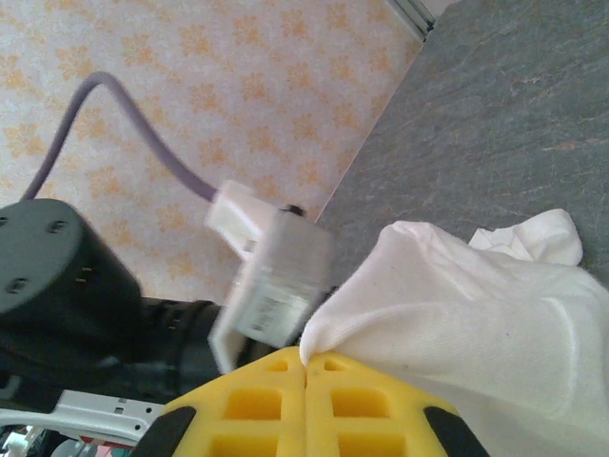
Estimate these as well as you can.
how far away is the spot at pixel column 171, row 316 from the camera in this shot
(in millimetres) 200 millimeters
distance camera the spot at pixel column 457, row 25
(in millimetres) 657 millimeters
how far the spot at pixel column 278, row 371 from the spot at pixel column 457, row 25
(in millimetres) 748 millimeters
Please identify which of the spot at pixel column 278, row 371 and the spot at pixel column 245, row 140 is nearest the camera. the spot at pixel column 278, row 371
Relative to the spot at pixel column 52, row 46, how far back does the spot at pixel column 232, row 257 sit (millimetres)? 193 millimeters
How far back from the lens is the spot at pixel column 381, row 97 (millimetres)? 798 millimeters
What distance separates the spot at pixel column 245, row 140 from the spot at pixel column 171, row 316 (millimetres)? 546 millimeters
